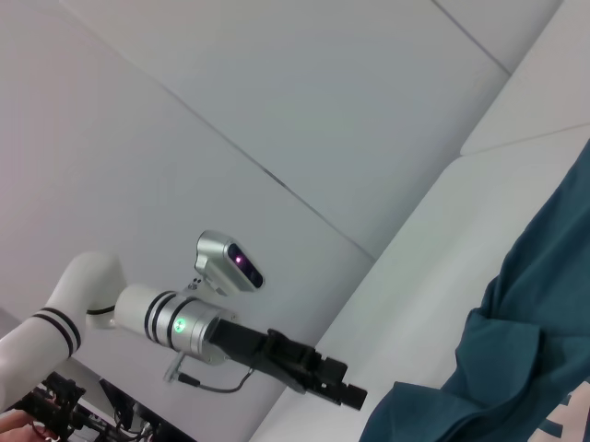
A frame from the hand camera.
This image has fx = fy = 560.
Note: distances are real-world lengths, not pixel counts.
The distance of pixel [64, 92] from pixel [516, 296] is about 679 mm.
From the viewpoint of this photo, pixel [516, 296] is 510 mm away.
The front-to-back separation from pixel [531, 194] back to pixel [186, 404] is 254 mm.
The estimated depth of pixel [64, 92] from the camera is 826 mm.
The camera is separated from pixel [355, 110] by 922 mm.
